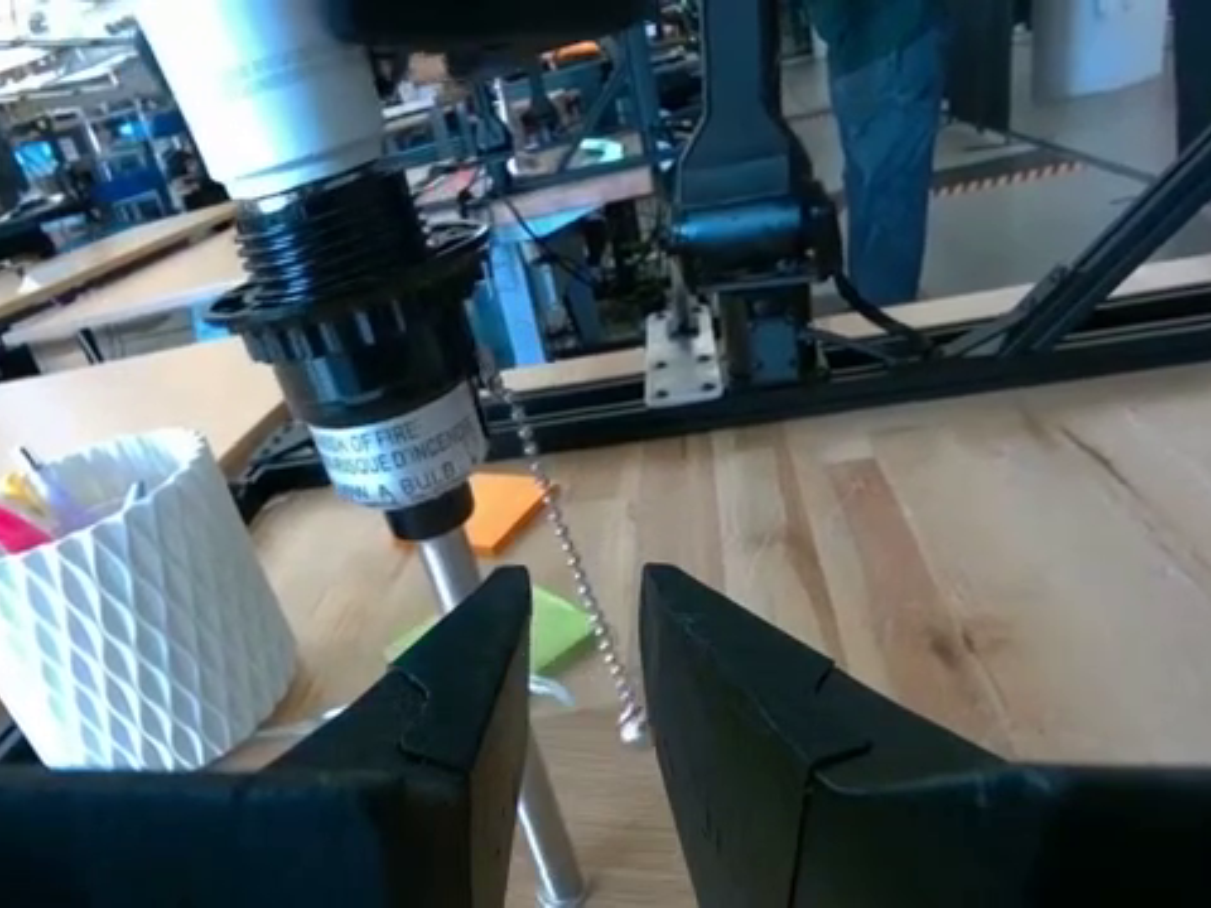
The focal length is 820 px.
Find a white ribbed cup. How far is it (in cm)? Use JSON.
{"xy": [114, 606], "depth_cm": 31.4}
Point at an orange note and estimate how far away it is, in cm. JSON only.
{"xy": [503, 513], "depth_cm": 47.7}
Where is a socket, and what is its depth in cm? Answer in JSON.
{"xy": [356, 303], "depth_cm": 15.4}
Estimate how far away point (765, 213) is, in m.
0.459
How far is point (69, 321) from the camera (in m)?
1.970
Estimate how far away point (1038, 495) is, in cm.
38.3
